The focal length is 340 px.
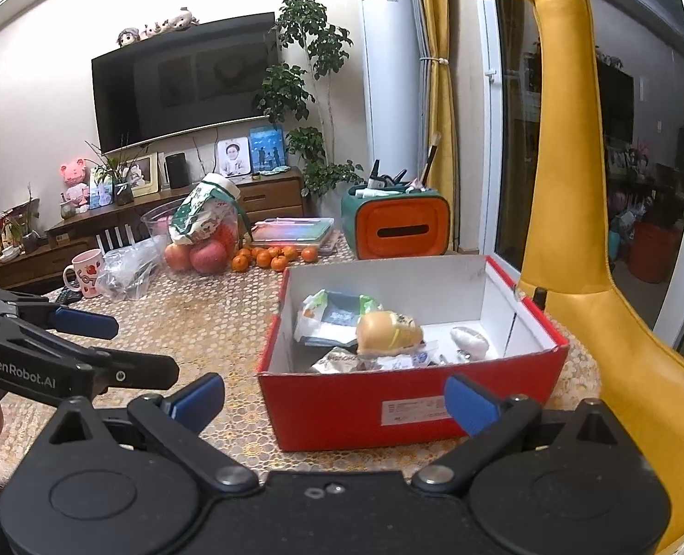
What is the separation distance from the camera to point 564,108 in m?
0.43

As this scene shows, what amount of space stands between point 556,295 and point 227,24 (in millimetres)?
2099

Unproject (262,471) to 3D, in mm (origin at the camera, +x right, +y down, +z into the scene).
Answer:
(-77, 186, 287)

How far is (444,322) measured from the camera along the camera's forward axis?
484mm

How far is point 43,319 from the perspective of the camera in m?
0.17

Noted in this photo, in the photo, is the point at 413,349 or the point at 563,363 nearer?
the point at 563,363

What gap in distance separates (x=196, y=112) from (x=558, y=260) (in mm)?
1996

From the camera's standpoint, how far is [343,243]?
81.1cm

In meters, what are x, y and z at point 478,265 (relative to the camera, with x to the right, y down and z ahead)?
(0.187, -0.018, 0.446)

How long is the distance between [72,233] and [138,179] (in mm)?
556

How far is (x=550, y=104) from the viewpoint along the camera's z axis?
0.46 meters

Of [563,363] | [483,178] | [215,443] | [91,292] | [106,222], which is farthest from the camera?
[106,222]

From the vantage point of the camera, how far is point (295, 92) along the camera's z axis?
1.64 m

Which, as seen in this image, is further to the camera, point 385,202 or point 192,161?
point 192,161

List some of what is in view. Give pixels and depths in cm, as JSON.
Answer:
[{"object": "red box", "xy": [343, 410], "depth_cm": 27.5}]

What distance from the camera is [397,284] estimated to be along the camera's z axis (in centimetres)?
45.7

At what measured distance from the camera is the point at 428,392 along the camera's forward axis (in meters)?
0.27

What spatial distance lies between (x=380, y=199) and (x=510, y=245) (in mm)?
1419
